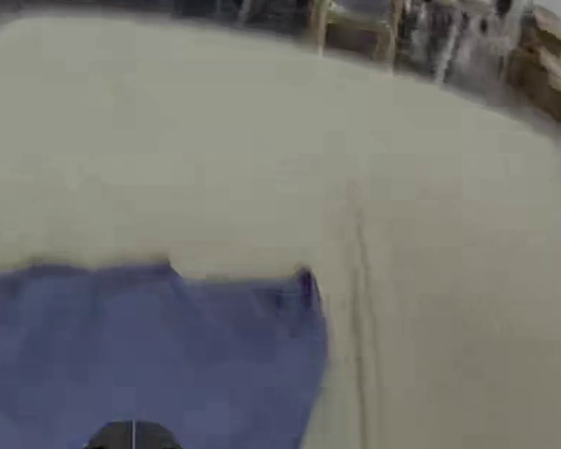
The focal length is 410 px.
point (416, 309) distance to camera: 45.2 cm.
closer one (point (333, 74), point (343, 356)): Point (343, 356).
point (343, 356) to point (337, 415) straight line: 6.0 cm.
viewer distance to point (337, 415): 32.7 cm.
